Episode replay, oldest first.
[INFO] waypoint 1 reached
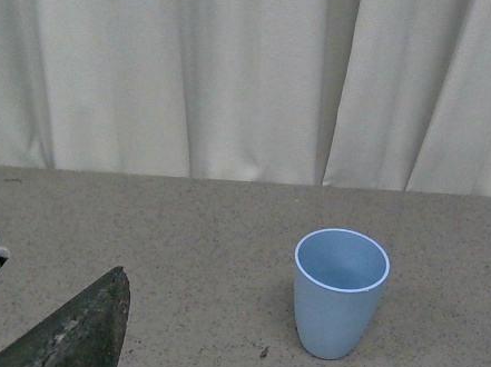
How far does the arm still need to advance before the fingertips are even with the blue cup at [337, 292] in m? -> ~0.185m
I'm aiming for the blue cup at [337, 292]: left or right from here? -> right
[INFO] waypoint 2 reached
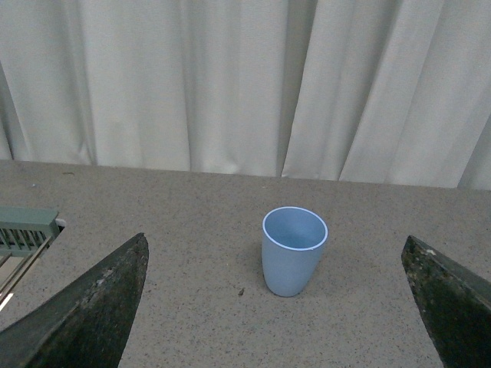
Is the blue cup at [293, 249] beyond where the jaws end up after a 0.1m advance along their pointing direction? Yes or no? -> yes
